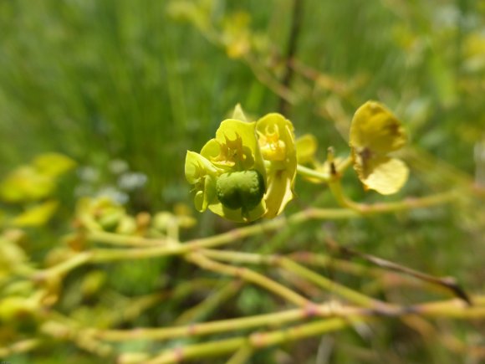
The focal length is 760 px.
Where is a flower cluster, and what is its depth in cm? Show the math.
Pixel: (245, 168)
Opposite edges: (196, 208), (293, 128)
Size in pixels = √((293 - 196)² + (208 - 128)²) = 126 px
Real size ≈ 1.2 cm
Depth = focal length · real size / size in pixels = 760 · 1.2 / 126 = 7.2 cm
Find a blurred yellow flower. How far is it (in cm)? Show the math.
Pixel: (378, 148)
Opposite edges: (369, 101), (386, 194)
Size in pixels = √((386 - 369)² + (194 - 101)²) = 95 px
Real size ≈ 1.0 cm
Depth = focal length · real size / size in pixels = 760 · 1.0 / 95 = 8.0 cm
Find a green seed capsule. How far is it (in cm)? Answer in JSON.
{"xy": [240, 189], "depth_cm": 6.7}
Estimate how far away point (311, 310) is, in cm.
10.2
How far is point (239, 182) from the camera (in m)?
0.068
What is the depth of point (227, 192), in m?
0.067
